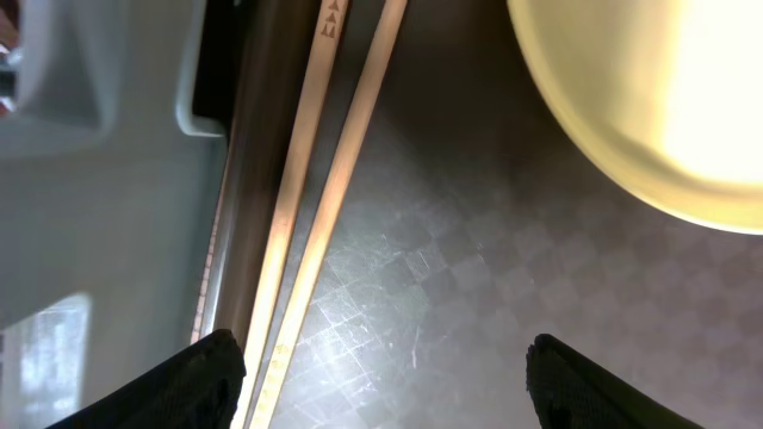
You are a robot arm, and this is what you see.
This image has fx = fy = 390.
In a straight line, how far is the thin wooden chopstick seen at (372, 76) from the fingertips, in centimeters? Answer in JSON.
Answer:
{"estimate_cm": 8.5}
